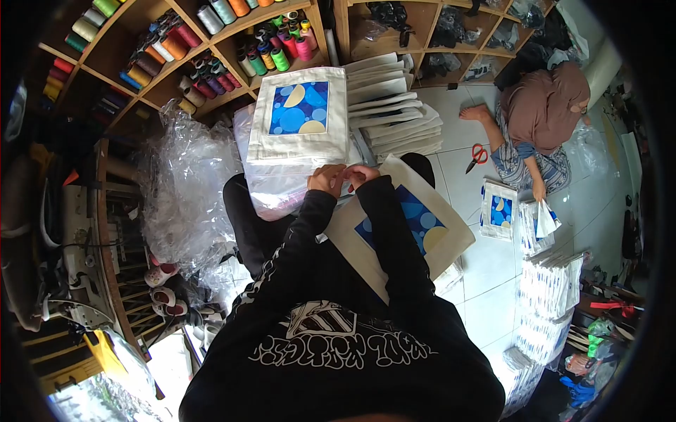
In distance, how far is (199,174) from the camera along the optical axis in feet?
2.357

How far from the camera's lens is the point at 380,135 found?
2.284 ft

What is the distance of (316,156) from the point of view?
506mm

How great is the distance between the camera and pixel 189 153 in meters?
0.678

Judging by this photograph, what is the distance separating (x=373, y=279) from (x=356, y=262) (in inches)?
2.09

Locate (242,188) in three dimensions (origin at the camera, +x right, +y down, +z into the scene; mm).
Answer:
(-218, -64, 536)

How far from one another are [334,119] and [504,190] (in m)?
1.002

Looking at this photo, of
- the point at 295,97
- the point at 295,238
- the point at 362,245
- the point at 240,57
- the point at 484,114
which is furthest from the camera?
the point at 484,114

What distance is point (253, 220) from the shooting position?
1.667 feet

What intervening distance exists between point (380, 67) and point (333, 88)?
0.430m

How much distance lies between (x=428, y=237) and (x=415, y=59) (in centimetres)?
87.9

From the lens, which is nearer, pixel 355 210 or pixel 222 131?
pixel 355 210

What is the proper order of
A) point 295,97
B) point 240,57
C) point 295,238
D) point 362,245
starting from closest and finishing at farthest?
point 295,238
point 362,245
point 295,97
point 240,57

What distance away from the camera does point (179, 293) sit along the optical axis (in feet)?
3.042

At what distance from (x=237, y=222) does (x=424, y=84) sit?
1.195 meters

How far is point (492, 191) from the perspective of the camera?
882mm

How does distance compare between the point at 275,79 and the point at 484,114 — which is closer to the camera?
the point at 275,79

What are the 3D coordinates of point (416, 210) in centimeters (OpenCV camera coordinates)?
(20.5, -0.5, 45.6)

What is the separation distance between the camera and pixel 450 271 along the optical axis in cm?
87.5

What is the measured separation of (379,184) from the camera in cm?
45.4

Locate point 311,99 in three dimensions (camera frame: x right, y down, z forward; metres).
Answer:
(-0.036, -0.299, 0.514)

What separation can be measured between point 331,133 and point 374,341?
45.4 centimetres

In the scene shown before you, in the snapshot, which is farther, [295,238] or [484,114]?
[484,114]
